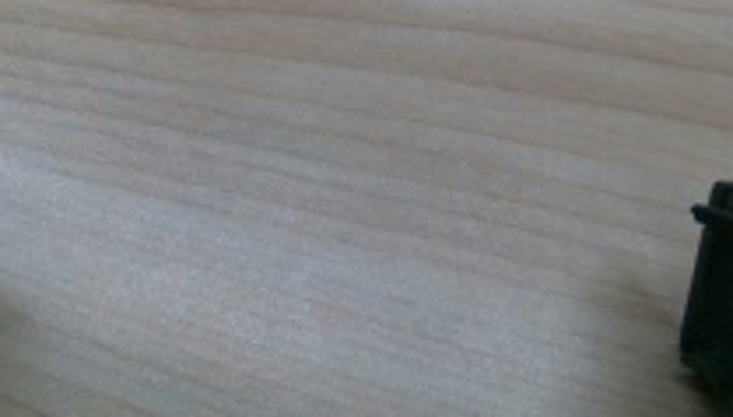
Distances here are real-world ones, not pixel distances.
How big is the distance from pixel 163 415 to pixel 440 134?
55 millimetres

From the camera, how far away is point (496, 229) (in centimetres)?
11.0

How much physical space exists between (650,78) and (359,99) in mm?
45

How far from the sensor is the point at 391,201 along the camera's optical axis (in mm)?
109

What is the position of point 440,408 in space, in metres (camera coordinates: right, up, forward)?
(0.009, -0.025, 0.098)

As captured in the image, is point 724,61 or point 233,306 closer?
point 233,306

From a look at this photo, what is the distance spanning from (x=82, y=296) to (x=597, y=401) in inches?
2.64

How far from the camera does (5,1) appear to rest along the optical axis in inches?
4.51

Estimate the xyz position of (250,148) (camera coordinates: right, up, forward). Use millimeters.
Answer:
(-17, 9, 110)

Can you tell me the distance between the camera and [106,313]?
0.319 feet

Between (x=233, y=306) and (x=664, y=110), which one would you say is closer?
(x=233, y=306)

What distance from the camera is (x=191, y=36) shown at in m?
0.116

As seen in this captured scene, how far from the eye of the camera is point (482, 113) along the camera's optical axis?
117 mm

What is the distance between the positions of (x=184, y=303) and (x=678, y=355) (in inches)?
2.52

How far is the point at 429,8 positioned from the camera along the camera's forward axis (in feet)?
0.408

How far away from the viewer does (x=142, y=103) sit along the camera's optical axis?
11.0cm

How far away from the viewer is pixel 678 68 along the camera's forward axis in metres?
0.125

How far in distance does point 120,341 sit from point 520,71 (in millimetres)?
72

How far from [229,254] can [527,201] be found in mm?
43

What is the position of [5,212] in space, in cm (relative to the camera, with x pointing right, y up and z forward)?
(-5.0, -0.1, 10.1)

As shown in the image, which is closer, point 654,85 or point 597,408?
point 597,408
